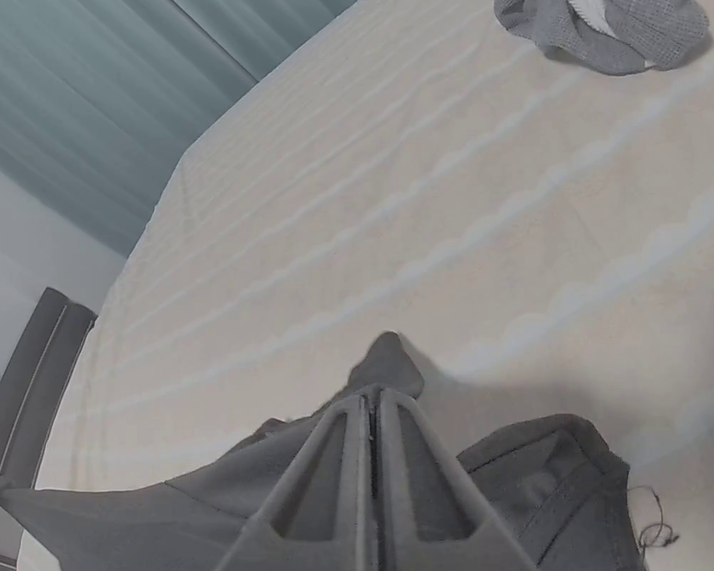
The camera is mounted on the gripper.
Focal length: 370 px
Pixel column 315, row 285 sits 32.0 cm from the camera.
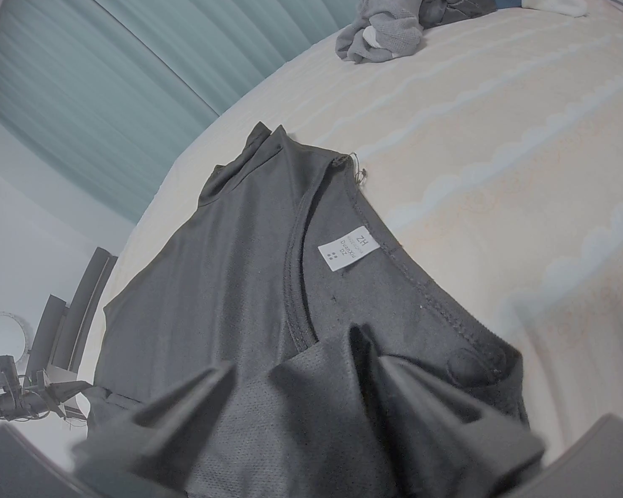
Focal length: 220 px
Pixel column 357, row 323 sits 10.5 cm from the camera.
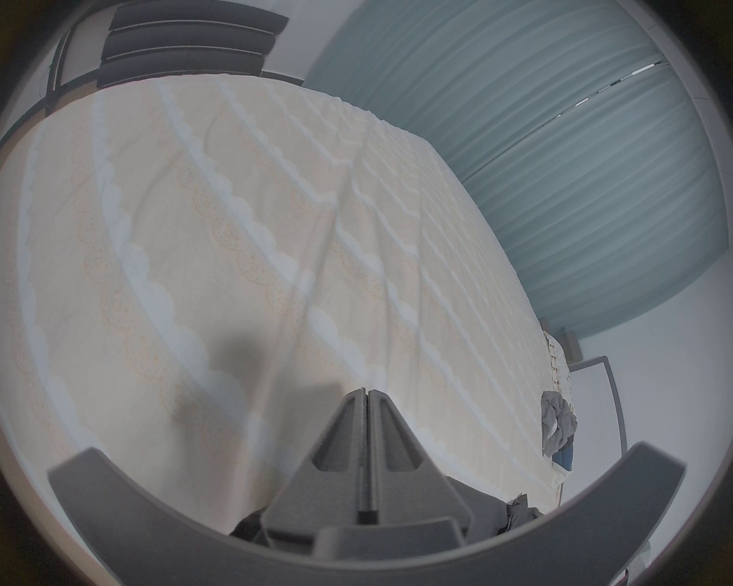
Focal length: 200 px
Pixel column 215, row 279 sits 9.5 cm from the camera.
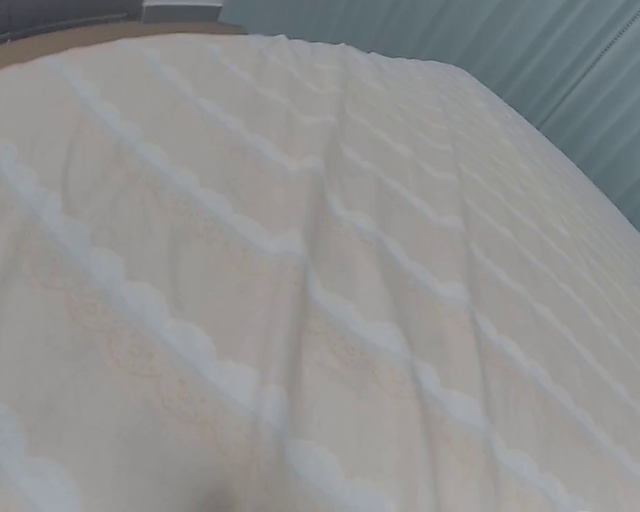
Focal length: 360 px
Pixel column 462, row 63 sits 136.2 cm from the camera.
